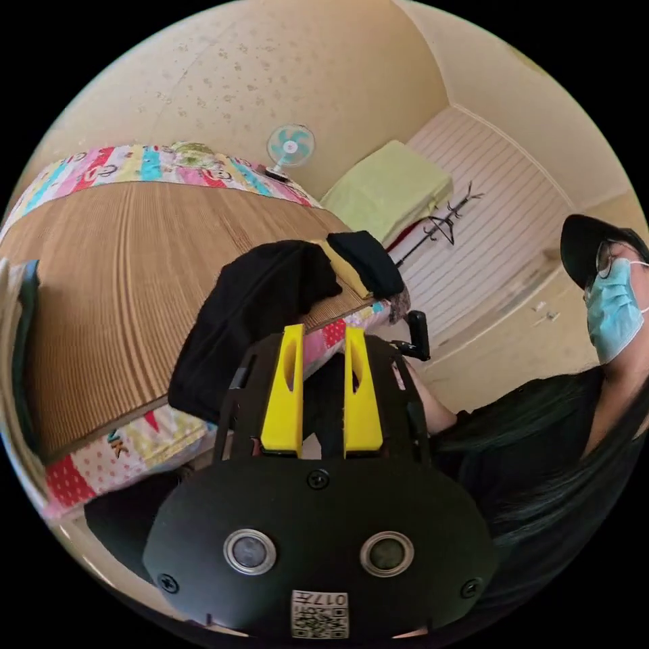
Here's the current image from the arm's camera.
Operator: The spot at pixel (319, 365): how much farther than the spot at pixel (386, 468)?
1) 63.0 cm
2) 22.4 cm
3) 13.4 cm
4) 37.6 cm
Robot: 4)
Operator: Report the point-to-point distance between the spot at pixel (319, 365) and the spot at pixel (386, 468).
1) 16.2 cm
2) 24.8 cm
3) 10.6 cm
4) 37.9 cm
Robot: 4)
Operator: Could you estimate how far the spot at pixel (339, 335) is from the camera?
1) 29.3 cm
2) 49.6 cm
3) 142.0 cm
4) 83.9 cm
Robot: 2)
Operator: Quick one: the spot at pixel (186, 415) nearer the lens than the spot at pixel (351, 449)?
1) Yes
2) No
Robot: 2)
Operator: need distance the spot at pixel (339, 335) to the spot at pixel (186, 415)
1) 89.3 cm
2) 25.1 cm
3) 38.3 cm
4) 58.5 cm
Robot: 3)
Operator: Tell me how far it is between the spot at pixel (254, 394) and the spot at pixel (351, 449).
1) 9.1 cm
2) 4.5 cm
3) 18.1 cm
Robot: 2)
